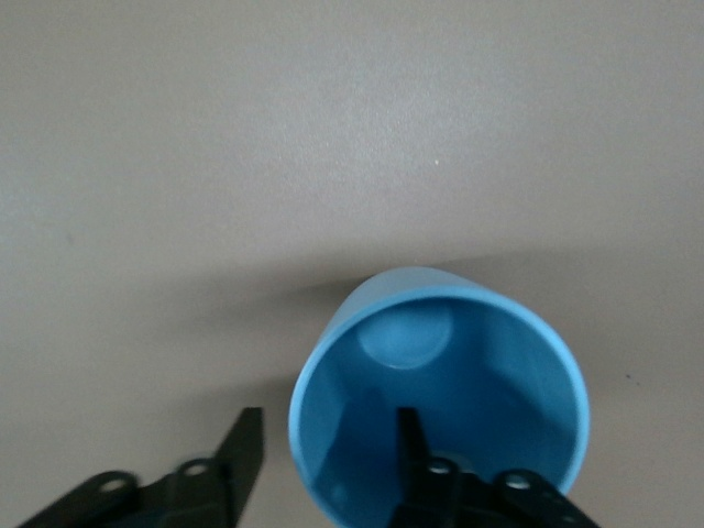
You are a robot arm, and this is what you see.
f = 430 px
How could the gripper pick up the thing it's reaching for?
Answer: Pinch its wall gently between the jaws.
I'd like the distance from the camera to the cup @ (440, 362). (in inches)
Answer: 7.8
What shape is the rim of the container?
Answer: Round, like a circle.
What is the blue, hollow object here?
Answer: It looks like a plain blue cup.
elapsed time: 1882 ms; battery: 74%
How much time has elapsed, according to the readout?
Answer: 1882 ms
